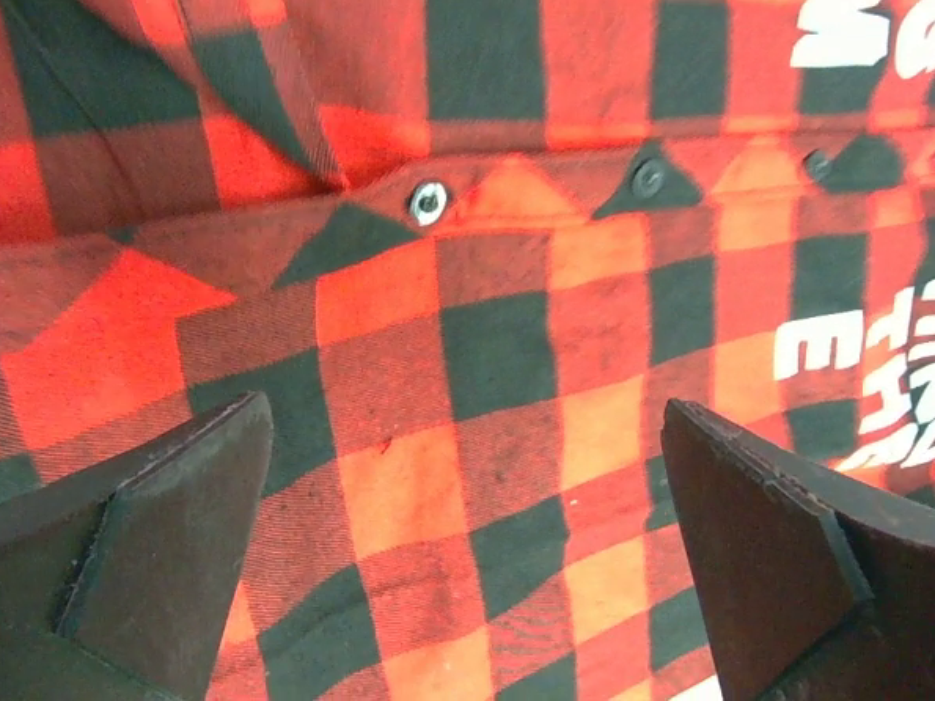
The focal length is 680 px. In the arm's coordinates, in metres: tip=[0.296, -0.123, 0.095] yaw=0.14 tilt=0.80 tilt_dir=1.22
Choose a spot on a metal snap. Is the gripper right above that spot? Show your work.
Metal snap: at (429, 198)
Spot straight below the gripper: (370, 349)
Error right in the image ≈ 0.016 m
Error up in the image ≈ 0.045 m
Image right, in the arm's axes = (cos(yaw), sin(yaw)) = (cos(0.14), sin(0.14)) = (0.990, 0.140)
Image up, in the arm's axes = (-sin(yaw), cos(yaw)) = (-0.140, 0.990)
Move = error right × image right + error up × image up = 0.016 × (0.990, 0.140) + 0.045 × (-0.140, 0.990) = (0.010, 0.047) m
Goal = tip + move = (0.296, -0.123) + (0.010, 0.047) = (0.306, -0.076) m
Distance to move = √(0.010² + 0.047²) = 0.048 m
Lined up (within 0.02 m)? 0.048 ≥ 0.02, so no
